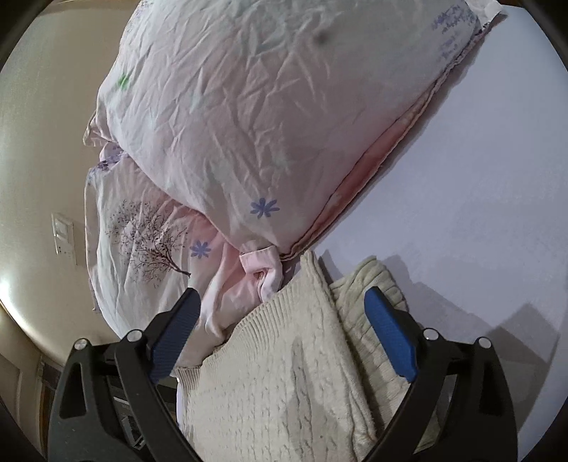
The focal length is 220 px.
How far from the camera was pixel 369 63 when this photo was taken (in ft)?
0.385

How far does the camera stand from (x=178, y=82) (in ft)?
0.431

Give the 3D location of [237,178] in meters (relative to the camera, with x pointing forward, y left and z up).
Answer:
(0.179, 0.036, 0.047)

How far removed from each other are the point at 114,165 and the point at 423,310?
1.298 ft

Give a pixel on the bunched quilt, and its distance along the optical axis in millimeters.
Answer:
(231,124), 148 millimeters

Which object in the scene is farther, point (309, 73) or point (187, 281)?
point (187, 281)

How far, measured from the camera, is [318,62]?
11.7 centimetres

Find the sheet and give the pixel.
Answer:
(479,195)

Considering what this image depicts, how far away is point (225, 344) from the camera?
30.7 centimetres

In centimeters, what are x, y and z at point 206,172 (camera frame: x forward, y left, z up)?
(17.7, 6.4, 5.4)

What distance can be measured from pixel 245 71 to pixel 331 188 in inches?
4.91

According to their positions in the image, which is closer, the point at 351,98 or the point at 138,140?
the point at 351,98

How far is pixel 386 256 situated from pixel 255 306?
18.4cm

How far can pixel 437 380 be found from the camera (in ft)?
0.145

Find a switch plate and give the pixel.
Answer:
[64,235]

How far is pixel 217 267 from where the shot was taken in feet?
0.904

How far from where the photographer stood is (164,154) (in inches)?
7.00

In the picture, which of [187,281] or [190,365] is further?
[190,365]

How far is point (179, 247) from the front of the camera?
263mm

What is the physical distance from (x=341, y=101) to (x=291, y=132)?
0.152 feet
